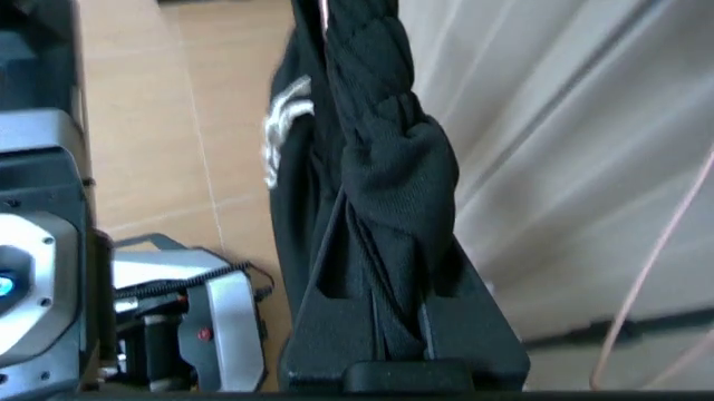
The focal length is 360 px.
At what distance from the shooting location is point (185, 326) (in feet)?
2.669

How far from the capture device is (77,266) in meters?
0.342

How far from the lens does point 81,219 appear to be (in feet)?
1.199

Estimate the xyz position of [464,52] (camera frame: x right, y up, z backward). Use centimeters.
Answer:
(28.6, 38.5, -93.0)

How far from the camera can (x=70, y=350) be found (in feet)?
1.021

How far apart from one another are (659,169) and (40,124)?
2.892ft

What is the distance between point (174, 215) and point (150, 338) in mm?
435

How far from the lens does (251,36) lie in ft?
4.963

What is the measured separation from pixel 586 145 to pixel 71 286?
0.851 metres

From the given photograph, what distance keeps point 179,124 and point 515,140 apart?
1.111 m

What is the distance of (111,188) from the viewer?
1137 mm

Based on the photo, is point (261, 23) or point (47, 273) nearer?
point (47, 273)

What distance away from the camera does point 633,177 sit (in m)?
0.653

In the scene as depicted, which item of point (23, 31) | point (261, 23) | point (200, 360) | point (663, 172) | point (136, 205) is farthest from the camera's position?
point (261, 23)

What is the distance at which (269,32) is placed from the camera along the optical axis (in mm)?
1536

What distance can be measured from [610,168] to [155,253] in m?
1.024

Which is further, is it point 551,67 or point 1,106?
point 551,67

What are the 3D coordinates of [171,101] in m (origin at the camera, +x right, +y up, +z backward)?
(-0.678, 0.362, -1.308)

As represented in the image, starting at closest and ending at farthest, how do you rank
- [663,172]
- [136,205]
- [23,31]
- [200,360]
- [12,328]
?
[12,328] < [23,31] < [663,172] < [200,360] < [136,205]

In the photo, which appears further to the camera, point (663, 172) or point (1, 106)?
point (663, 172)

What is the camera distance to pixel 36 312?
1.009 feet

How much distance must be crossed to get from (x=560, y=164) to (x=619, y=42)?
285 mm

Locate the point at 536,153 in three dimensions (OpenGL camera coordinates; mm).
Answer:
(419, 109, -826)
